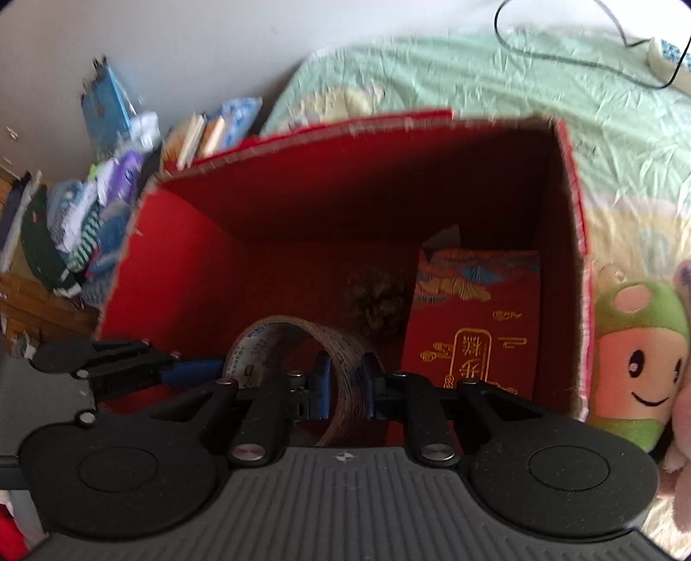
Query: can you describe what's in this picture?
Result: a black gripper is reaching into an open red box that holds a roll with printed markings, a brown pine cone-like thing and a red packet with gold writing, with plush toys and a green patterned sheet nearby.
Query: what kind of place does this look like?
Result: a bedroom, by a bed
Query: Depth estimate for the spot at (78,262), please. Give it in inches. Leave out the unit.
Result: 21.8
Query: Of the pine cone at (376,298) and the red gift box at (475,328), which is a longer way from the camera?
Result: pine cone
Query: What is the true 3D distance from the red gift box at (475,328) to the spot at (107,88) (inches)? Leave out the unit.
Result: 33.8
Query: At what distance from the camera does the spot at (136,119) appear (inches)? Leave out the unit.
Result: 22.6
